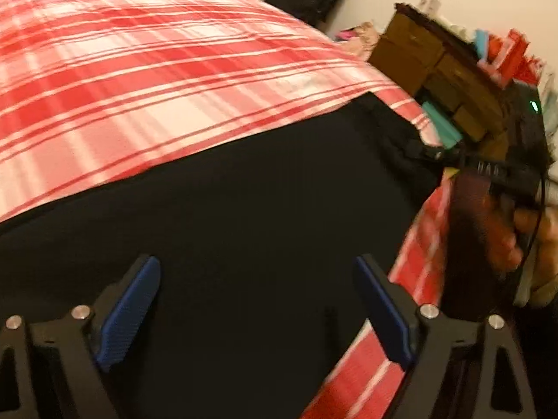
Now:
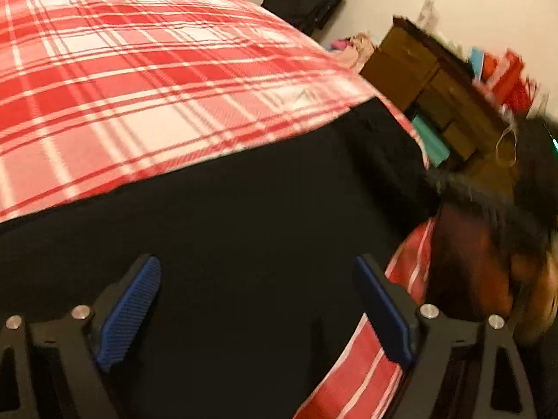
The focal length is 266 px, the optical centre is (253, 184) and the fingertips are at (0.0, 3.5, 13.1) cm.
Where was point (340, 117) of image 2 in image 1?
[351, 101]
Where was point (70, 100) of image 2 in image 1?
[89, 97]
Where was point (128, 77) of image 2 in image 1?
[144, 73]
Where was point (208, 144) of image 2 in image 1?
[228, 129]
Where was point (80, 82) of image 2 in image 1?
[97, 80]
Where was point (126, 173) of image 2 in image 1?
[151, 158]
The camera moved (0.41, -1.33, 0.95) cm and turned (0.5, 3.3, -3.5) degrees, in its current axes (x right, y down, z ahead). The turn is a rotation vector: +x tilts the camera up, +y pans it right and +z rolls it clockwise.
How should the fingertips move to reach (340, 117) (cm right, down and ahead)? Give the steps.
Same point in image 1: (351, 101)
Lens distortion: small
Without the rotation = (351, 101) rotated by (-0.5, -3.3, 3.5) degrees = (338, 111)
Parallax in y = 111 - 117 = -6 px, too small to triangulate
Depth ≈ 30.8 cm
Right of the camera ≈ 10.7 cm
Down from the camera ≈ -8.4 cm
Offset = (right, down, depth) - fingertips = (10.7, -8.4, 30.8) - (0.0, 3.5, 13.1) = (10.7, -11.9, 17.7) cm
Would closing now pinch that exact spot? no
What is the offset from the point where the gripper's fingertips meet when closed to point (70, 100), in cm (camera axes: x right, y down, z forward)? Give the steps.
Same point in image 1: (89, 97)
Lens distortion: too large to triangulate
Depth ≈ 16.8 cm
Right of the camera ≈ -14.7 cm
Down from the camera ≈ -6.7 cm
Offset = (right, down, depth) - fingertips = (-14.7, -6.7, 16.8) - (0.0, 3.5, 13.1) = (-14.7, -10.2, 3.7) cm
Would closing now pinch that exact spot? no
